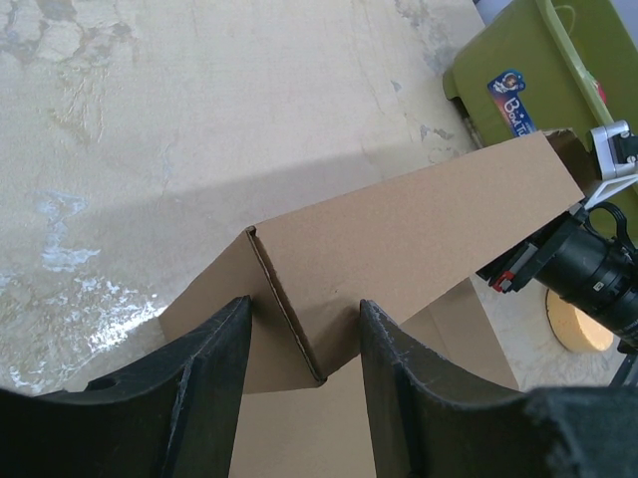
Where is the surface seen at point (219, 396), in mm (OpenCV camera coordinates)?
(-28, 41, 102)

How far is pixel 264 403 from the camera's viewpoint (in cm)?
29.9

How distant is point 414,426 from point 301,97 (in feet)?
1.32

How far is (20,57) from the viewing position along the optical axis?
279 millimetres

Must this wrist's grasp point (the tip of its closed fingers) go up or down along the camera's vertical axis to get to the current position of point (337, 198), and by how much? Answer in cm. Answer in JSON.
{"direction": "up", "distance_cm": 4.3}

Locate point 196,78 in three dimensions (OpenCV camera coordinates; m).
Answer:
(-0.118, -0.150, 0.353)

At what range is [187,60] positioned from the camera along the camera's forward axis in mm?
354

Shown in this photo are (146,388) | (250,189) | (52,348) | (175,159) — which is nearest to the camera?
(146,388)

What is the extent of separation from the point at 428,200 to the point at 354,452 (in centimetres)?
24.1

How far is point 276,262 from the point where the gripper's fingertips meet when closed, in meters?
0.02

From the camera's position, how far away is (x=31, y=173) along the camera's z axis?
10.29 inches

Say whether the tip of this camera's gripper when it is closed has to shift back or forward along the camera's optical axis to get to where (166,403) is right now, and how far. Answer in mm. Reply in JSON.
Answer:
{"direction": "back", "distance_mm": 81}

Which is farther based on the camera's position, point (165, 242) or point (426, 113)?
point (426, 113)

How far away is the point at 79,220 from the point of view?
0.27m

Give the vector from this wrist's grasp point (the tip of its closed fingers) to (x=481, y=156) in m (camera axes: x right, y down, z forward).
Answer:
(0.103, -0.076, 0.086)

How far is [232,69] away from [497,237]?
0.985ft

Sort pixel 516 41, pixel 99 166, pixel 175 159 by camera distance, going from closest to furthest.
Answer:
pixel 99 166 < pixel 175 159 < pixel 516 41

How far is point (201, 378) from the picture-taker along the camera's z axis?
87mm

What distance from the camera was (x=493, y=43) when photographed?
1.626 ft

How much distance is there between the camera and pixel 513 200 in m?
0.23

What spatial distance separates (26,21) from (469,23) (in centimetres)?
66.3

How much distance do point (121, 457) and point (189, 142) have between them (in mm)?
312

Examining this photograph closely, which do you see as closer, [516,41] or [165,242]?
[165,242]

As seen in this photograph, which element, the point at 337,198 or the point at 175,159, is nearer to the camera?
the point at 337,198

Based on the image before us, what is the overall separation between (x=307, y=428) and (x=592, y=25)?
716 mm

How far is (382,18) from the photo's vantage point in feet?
1.78

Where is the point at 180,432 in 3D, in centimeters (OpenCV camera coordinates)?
(-2.8, 3.7, 7.4)
